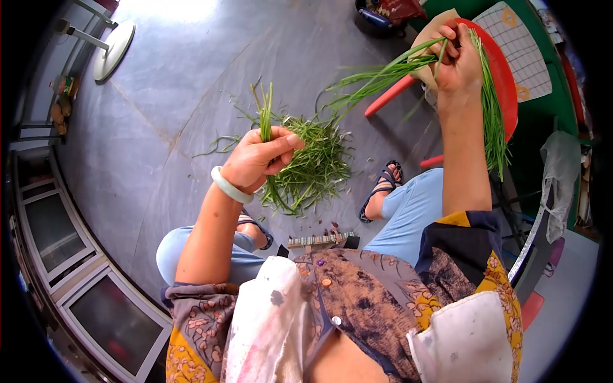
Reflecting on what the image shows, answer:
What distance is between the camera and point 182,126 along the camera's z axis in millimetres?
651

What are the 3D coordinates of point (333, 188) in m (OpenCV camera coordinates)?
(0.108, 0.004, 0.726)

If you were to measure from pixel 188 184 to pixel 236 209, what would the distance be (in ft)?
1.79

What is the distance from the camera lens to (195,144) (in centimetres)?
66.7

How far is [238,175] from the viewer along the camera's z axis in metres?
0.25

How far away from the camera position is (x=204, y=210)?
0.26m

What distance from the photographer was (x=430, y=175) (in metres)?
0.33

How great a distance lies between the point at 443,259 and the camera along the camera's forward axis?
21.8cm

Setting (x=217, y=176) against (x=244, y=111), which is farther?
(x=244, y=111)

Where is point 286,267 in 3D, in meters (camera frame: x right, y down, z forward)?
(-0.020, 0.092, 0.210)

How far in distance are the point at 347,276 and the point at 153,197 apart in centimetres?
85.8

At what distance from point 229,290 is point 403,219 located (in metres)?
0.34

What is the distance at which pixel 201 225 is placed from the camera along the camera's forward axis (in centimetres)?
25.4

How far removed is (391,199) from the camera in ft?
1.61

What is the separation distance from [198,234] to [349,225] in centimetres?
61.2

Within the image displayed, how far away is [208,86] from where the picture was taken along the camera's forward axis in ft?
2.06

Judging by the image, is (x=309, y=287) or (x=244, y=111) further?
(x=244, y=111)

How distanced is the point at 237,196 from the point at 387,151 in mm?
633

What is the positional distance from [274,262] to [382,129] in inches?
26.09

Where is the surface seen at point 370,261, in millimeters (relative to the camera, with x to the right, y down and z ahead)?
(101, 114, 275)
